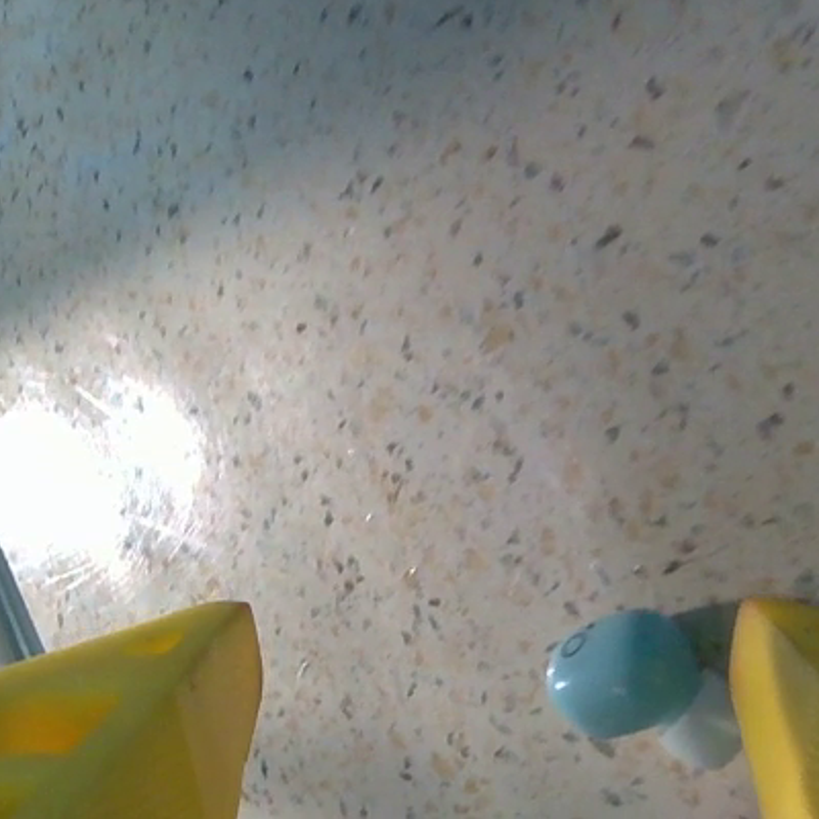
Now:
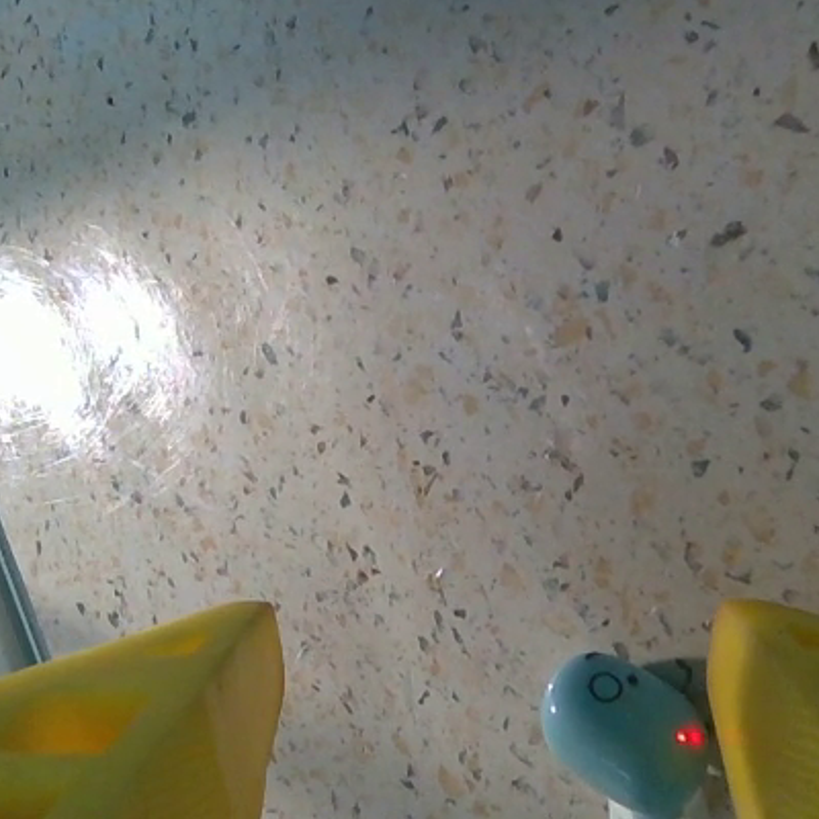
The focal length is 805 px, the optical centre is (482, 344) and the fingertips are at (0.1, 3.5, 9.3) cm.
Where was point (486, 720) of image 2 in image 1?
[467, 698]
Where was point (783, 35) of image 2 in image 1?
[627, 76]
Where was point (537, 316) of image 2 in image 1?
[469, 329]
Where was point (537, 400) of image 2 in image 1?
[477, 400]
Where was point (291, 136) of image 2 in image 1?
[259, 212]
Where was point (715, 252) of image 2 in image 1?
[600, 253]
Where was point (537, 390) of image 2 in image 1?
[476, 391]
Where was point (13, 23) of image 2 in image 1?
[20, 153]
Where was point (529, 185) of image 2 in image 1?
[451, 222]
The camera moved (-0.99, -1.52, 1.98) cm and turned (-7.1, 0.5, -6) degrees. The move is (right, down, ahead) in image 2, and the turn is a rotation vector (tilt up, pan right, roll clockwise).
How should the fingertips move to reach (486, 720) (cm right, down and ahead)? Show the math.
Same point in image 1: (467, 698)
Lens distortion: small
Corrected for the turn = (467, 698) rotated by (7.1, -0.5, 6) degrees = (431, 581)
Disparity in y = 581 - 720 = -139 px
Pixels from centre = 581 - 344 = 237 px
Depth = (focal length * move down - pixels from centre * move ahead) / disparity = (805 * (-1.52) - 237 * 1.98) / (-139) = (-1223.6 - 469.26) / (-139) = -1692.86 / (-139) = 12.2 cm
Right of the camera = (x - centre x) * depth / focal length = (486 - 482) * 12.2 / 805 = 0.1 cm
Down from the camera = (y - centre y) * depth / focal length = (720 - 344) * 12.2 / 805 = 5.7 cm
Offset = (right, down, depth) - fingertips = (0.1, 5.7, 12.2) - (0.1, 3.5, 9.3) = (0.0, 2.2, 2.9) cm
Would the fingertips close on that exact spot? no
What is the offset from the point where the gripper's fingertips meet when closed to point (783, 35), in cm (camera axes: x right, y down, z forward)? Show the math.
Same point in image 1: (627, 76)
Lens distortion: small
Corrected for the turn = (627, 76) rotated by (7.1, -0.5, 6) degrees = (661, -22)
Disparity in x = 661 - 783 = -122 px
Pixels from centre = 661 - 482 = 179 px
Depth = (focal length * move right - pixels from centre * move ahead) / disparity = (805 * (-0.99) - 179 * 1.98) / (-122) = (-796.95 - 354.42) / (-122) = -1151.37 / (-122) = 9.4 cm
Right of the camera = (x - centre x) * depth / focal length = (783 - 482) * 9.4 / 805 = 3.5 cm
Down from the camera = (y - centre y) * depth / focal length = (35 - 344) * 9.4 / 805 = -3.6 cm
Offset = (right, down, depth) - fingertips = (3.5, -3.6, 9.4) - (0.1, 3.5, 9.3) = (3.4, -7.1, 0.1) cm
Would the fingertips close on that exact spot? no
